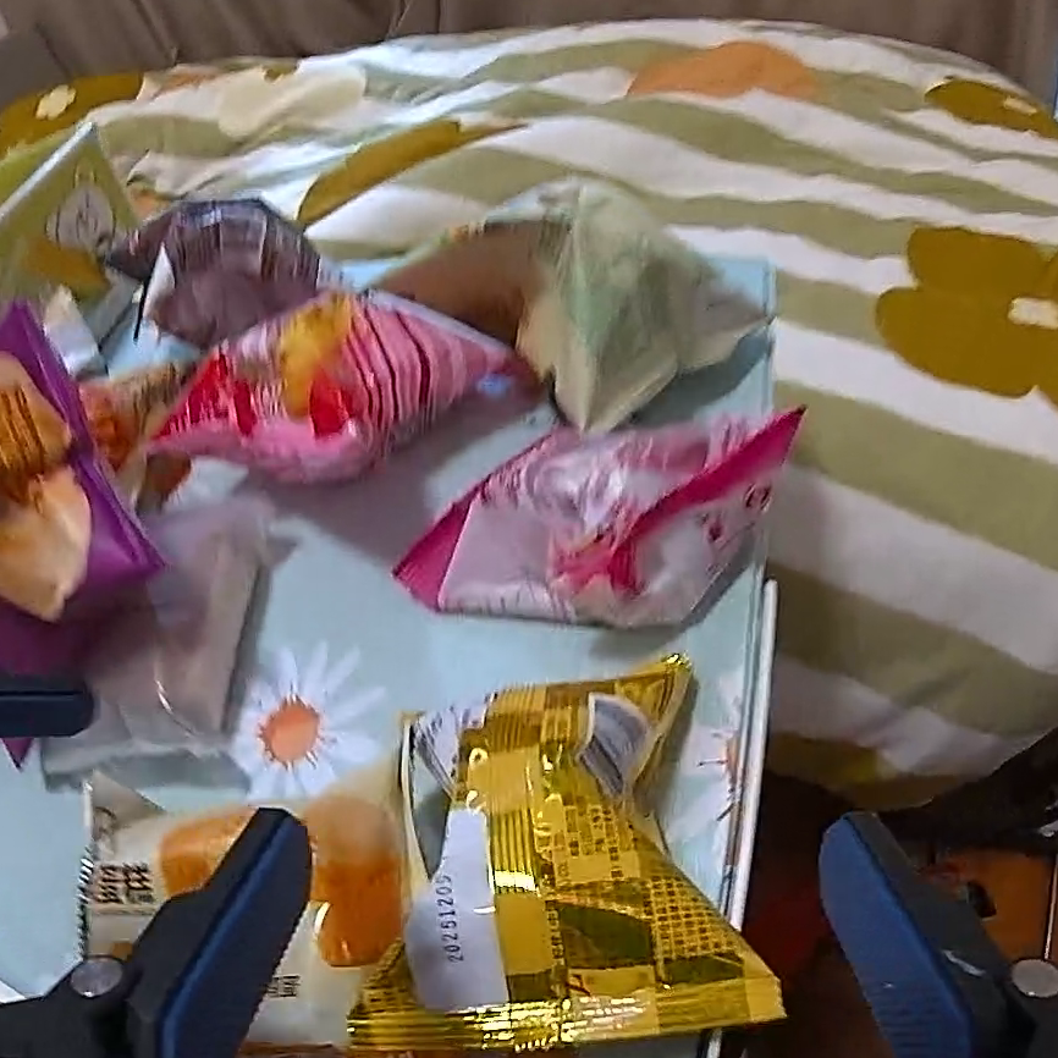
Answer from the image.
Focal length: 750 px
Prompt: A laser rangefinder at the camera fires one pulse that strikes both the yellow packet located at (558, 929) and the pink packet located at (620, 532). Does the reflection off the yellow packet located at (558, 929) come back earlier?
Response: Yes

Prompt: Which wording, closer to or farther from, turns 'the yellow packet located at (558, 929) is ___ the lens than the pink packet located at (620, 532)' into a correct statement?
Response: Closer to

